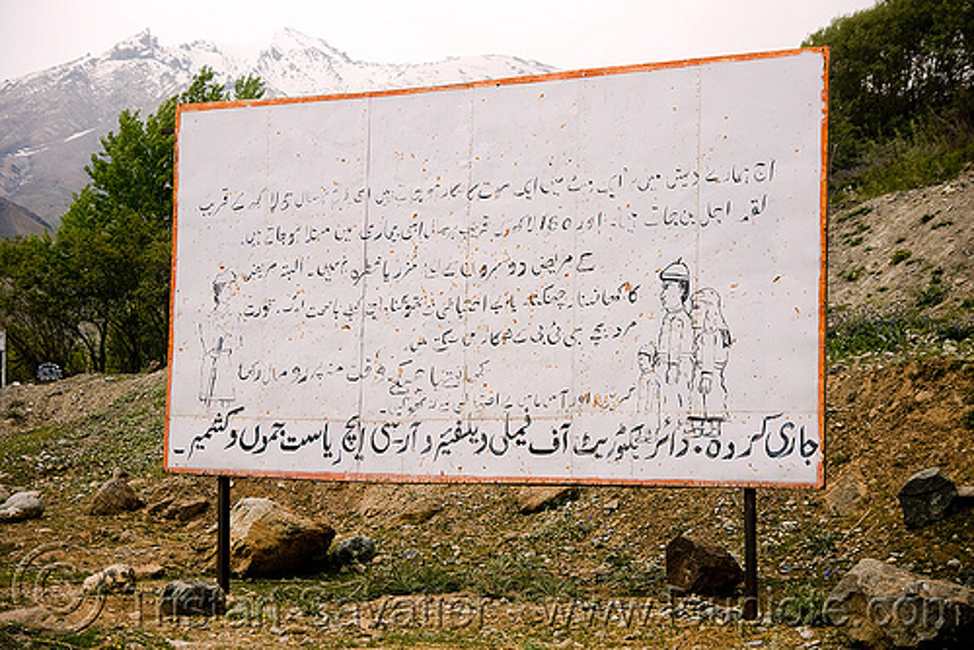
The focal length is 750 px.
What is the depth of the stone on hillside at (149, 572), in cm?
681.2
